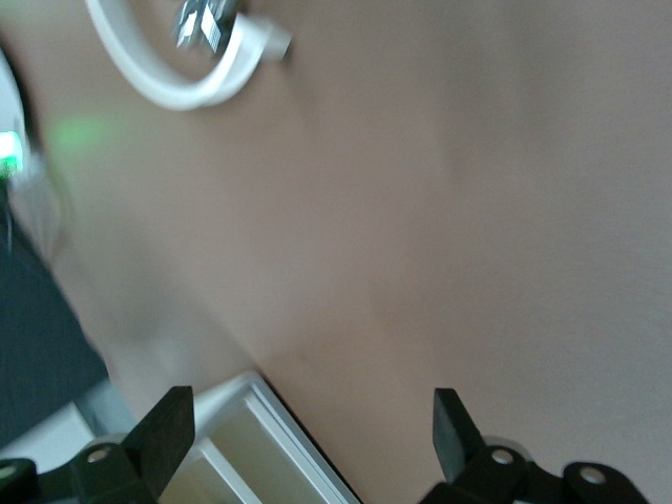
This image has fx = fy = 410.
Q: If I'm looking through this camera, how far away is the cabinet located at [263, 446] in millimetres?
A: 445
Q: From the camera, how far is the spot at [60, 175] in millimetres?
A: 489
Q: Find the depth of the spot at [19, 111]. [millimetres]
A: 448
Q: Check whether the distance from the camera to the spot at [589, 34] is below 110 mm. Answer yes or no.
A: no
